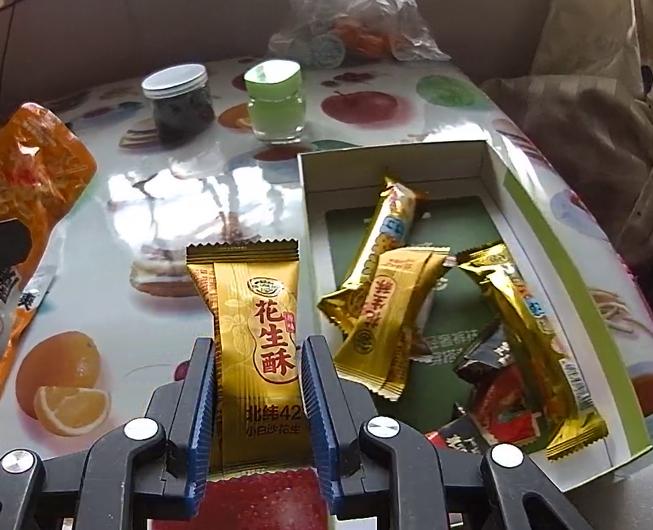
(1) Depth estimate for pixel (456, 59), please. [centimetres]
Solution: 62.8 cm
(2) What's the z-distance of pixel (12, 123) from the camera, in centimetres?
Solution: 13.8 cm
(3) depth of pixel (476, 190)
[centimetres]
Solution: 30.2 cm
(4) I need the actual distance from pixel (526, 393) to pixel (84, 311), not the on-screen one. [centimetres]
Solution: 27.0 cm
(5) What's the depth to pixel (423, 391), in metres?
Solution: 0.198 m
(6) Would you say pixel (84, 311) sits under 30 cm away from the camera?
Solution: yep
